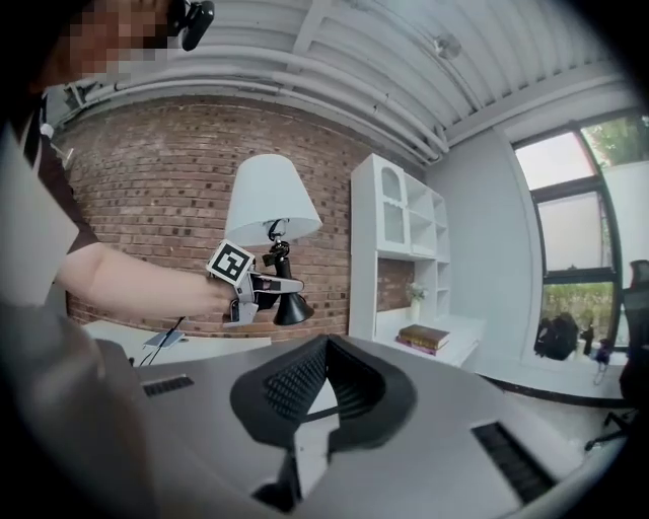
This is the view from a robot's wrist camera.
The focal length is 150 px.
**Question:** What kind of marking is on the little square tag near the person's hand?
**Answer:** It has a blocky black-and-white pattern, like a fiducial marker.

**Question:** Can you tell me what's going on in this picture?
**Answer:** A person with a gripper device on their hand is holding a lamp in a room with a brick wall, a white cabinet and a window, seen past the camera's own gripper.

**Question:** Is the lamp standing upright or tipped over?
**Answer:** The lamp is being held upright, tilted slightly.

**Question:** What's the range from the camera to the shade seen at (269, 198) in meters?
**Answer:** 0.238

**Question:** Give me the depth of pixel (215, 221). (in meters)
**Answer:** 0.759

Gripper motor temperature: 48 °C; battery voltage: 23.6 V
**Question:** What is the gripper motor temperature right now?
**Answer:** 48 °C

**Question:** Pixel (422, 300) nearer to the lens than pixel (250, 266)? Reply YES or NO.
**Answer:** NO

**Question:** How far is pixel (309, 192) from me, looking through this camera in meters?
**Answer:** 1.015

